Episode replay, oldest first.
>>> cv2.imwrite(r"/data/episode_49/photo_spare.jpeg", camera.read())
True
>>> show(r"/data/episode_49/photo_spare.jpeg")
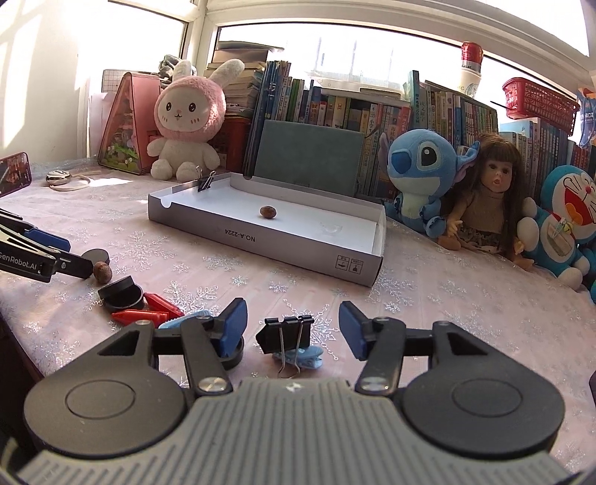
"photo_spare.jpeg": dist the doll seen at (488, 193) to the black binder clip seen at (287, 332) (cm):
47.6
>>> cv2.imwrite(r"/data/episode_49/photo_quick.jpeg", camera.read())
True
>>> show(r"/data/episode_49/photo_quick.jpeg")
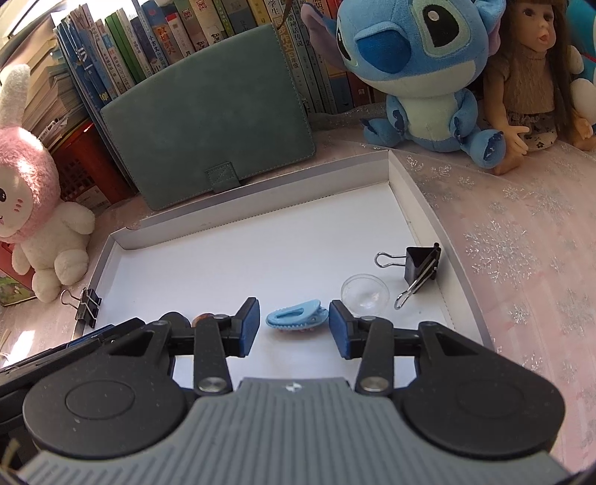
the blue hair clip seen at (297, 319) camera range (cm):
16.6
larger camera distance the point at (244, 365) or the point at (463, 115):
point at (463, 115)
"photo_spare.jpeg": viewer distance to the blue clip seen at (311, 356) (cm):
16.6
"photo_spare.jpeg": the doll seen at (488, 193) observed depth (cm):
42.0
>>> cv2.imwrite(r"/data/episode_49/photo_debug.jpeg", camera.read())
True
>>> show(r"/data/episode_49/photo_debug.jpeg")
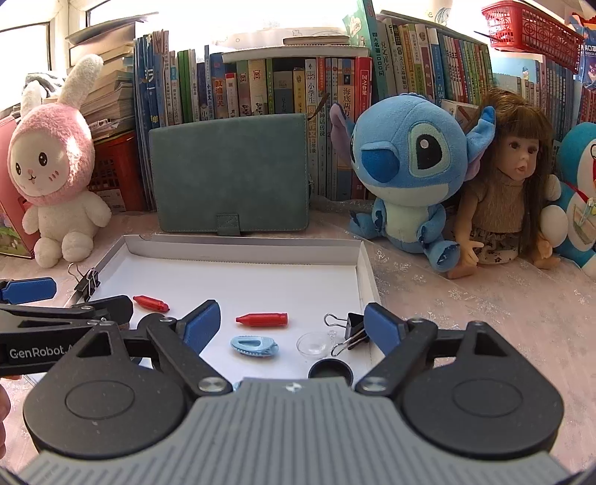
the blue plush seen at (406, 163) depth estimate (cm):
24.9
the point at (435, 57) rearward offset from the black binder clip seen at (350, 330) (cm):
11.7
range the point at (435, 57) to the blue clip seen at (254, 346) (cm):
46.5
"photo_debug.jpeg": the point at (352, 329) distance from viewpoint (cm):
21.0
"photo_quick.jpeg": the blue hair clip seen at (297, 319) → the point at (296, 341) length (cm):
1.7
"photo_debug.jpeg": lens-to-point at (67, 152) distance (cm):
25.9
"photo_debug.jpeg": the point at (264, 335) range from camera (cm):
23.4
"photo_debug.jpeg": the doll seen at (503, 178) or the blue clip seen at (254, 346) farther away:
doll
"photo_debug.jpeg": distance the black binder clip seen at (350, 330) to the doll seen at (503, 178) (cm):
27.0
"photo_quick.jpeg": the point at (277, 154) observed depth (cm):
28.2
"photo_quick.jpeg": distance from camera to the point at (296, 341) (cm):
17.0
